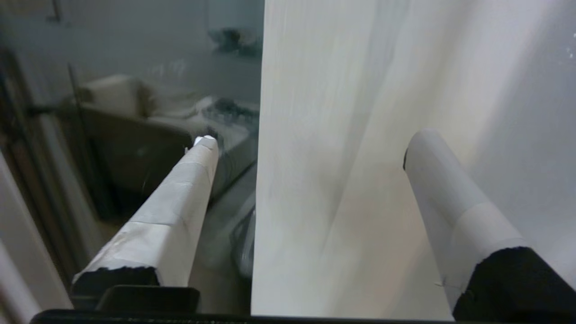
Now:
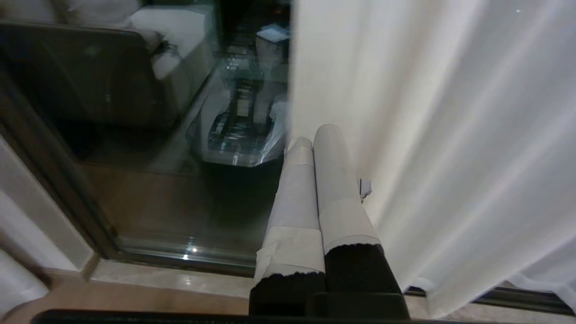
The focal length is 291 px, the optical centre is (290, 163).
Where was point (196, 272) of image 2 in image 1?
out of view
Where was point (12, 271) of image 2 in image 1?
out of view
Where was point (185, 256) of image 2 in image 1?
out of view
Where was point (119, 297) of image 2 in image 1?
out of view
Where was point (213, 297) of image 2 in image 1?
out of view
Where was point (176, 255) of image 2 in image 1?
out of view
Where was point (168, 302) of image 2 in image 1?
out of view
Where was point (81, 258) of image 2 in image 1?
out of view
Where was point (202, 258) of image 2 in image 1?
out of view
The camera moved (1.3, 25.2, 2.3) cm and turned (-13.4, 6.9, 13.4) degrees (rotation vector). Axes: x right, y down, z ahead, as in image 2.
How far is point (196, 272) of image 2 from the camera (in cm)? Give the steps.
In image 1: out of view, so can't triangulate
Depth ~ 113.0 cm
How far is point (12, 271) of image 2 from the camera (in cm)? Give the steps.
In image 1: out of view, so can't triangulate
Depth ~ 97.7 cm
